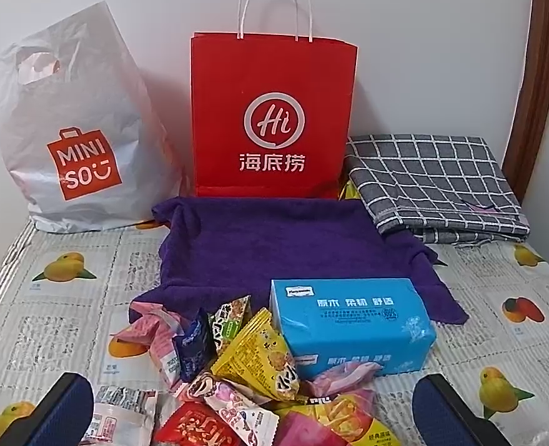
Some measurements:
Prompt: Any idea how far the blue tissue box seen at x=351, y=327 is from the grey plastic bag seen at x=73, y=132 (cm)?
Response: The segment joining the blue tissue box seen at x=351, y=327 and the grey plastic bag seen at x=73, y=132 has a length of 41.2 centimeters.

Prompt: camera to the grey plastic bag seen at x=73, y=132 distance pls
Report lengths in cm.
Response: The grey plastic bag seen at x=73, y=132 appears at a camera distance of 44.6 centimeters.

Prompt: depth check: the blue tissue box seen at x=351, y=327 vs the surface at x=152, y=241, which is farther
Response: Of the blue tissue box seen at x=351, y=327 and the surface at x=152, y=241, the camera is farther from the surface at x=152, y=241.

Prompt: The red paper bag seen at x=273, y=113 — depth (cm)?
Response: The distance between the lens and the red paper bag seen at x=273, y=113 is 52.2 centimeters.

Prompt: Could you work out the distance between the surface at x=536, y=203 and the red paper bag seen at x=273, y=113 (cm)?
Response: From the surface at x=536, y=203 to the red paper bag seen at x=273, y=113 it is 64.4 centimeters.

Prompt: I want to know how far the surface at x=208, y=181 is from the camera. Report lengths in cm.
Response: The camera is separated from the surface at x=208, y=181 by 56.8 centimeters.

